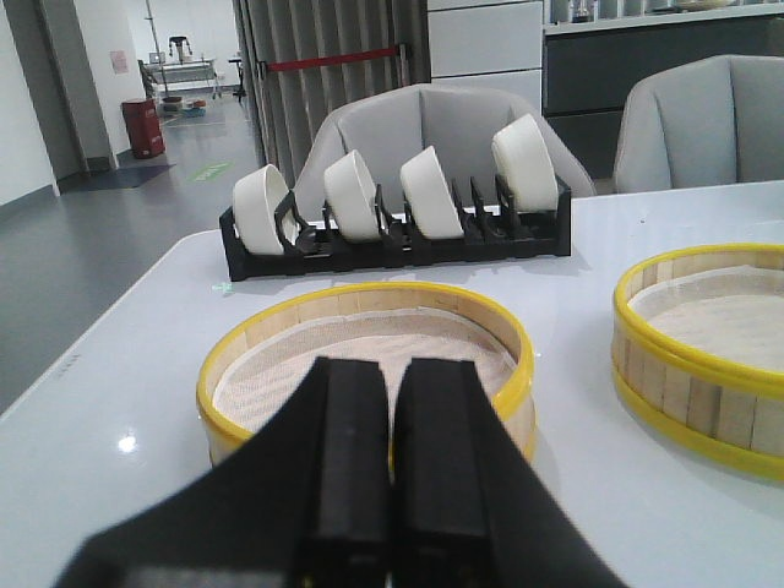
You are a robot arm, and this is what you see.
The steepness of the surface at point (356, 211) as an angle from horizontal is 88 degrees.
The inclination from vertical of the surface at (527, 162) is 13 degrees.
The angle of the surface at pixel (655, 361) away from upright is 3 degrees.
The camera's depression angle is 24 degrees.
